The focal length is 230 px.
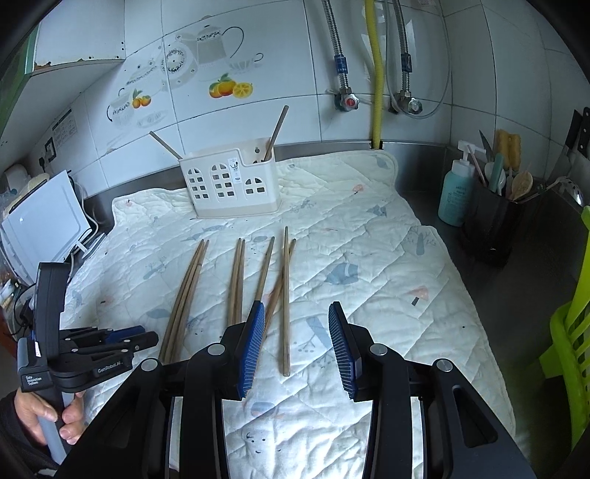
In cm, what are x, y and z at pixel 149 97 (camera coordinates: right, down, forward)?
(-35.6, -37.9, 37.7)

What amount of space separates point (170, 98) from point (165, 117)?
0.165 ft

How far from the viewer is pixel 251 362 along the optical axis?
82mm

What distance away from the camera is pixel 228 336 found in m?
0.090

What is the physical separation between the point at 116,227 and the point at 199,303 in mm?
506

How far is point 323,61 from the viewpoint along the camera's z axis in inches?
13.58

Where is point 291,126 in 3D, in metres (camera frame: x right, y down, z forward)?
(-0.005, -0.269, 0.443)

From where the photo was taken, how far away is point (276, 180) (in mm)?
436

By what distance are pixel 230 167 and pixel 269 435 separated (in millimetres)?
405

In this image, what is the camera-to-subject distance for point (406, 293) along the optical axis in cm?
24.6

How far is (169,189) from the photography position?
507mm

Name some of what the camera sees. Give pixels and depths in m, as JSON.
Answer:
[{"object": "wooden chopsticks", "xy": [236, 279], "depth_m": 0.300}, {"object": "cream utensil holder", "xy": [231, 184], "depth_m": 0.410}, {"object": "single chopstick", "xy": [285, 299], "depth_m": 0.260}, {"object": "quilted mat", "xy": [368, 258], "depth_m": 0.304}]

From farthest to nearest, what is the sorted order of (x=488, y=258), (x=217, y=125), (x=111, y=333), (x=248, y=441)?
(x=217, y=125)
(x=488, y=258)
(x=111, y=333)
(x=248, y=441)

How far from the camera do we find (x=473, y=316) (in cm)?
20.0

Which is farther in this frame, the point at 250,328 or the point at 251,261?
the point at 251,261

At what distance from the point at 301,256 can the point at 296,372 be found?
17.1 centimetres

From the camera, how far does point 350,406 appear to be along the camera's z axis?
0.516 feet

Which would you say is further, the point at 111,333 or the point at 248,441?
the point at 111,333
